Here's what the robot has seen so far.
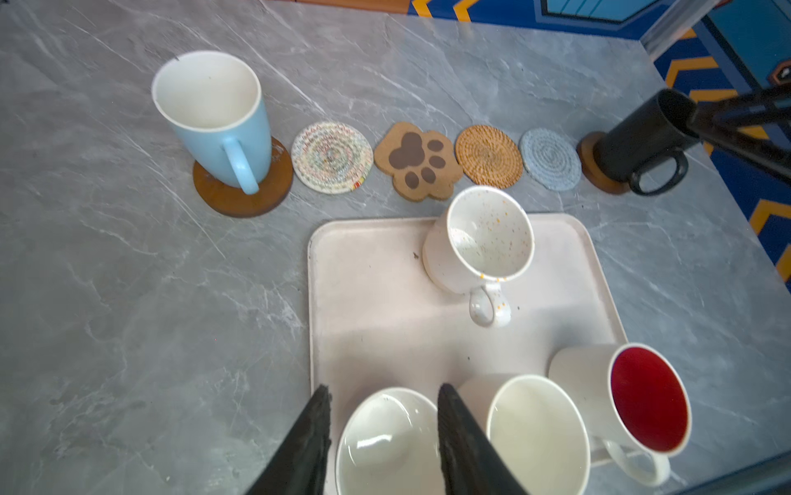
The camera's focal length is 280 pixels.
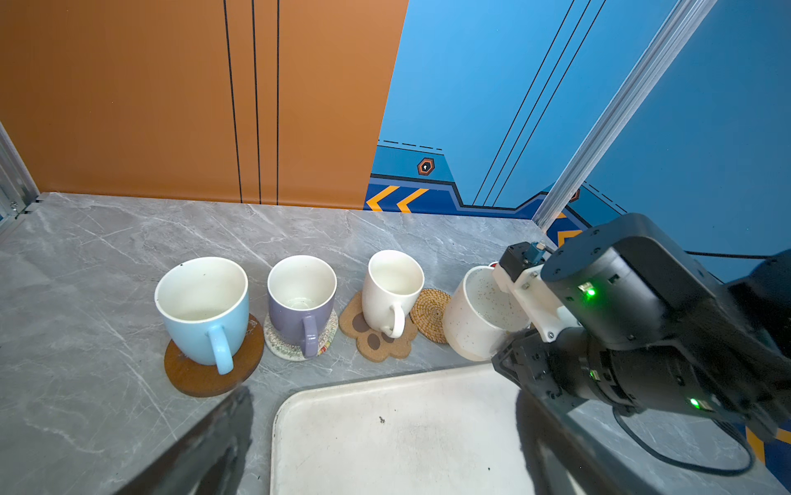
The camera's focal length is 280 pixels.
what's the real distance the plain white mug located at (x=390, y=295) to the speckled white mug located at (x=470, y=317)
~10.0 centimetres
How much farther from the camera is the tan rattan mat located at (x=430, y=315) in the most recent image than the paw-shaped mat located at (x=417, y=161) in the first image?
10.2 centimetres
